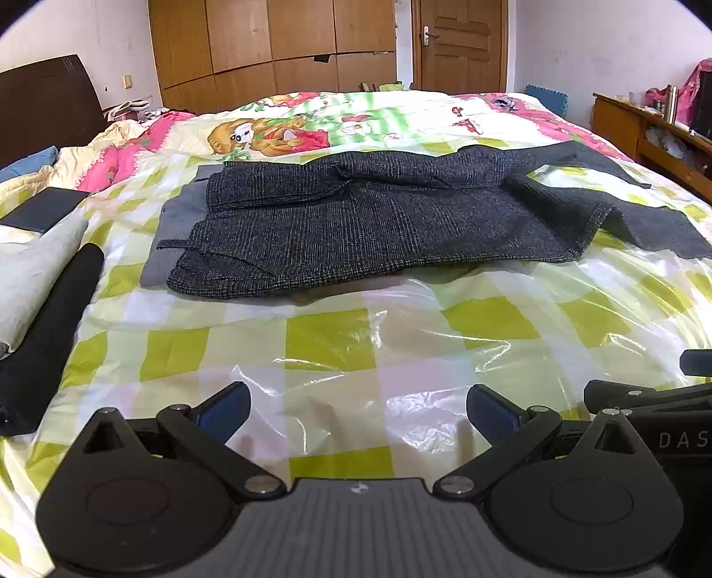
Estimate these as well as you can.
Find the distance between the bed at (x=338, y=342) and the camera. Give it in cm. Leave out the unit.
20.6
